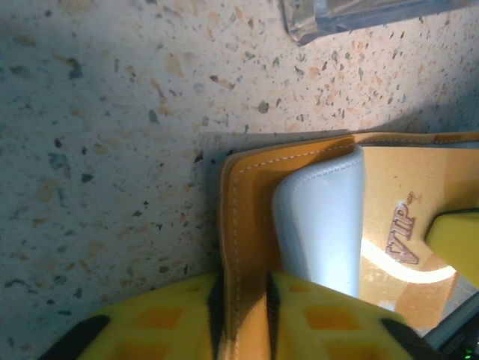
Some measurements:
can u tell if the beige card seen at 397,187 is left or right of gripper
I'm going with right.
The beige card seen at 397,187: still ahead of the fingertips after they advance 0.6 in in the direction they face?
Yes.
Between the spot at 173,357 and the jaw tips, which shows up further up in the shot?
In the shot, the jaw tips appear further up.
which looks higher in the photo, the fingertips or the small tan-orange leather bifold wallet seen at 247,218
In the photo, the small tan-orange leather bifold wallet seen at 247,218 appears higher than the fingertips.
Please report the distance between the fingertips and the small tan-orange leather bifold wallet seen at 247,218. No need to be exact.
It's 1 in.
